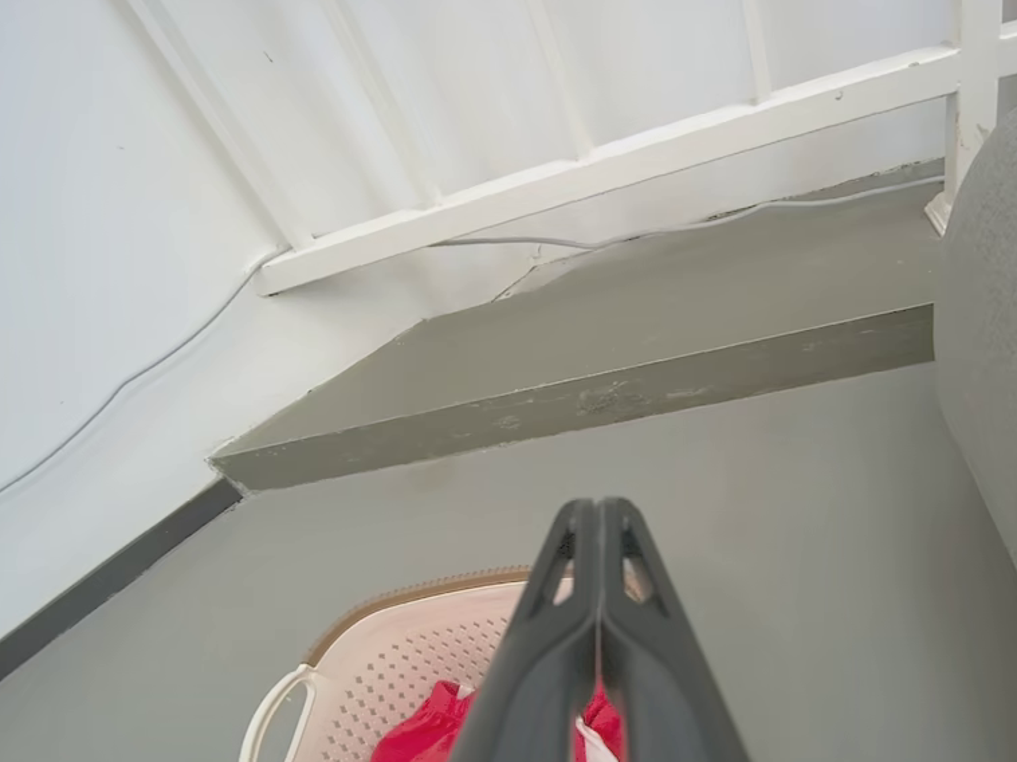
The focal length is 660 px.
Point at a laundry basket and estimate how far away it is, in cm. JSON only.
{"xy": [417, 637], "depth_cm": 52.7}
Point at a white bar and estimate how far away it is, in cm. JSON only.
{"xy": [913, 77], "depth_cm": 62.6}
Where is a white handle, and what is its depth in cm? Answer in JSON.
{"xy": [303, 678], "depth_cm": 48.1}
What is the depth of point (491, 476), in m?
0.79
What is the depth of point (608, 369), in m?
0.74
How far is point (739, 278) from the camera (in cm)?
78.9
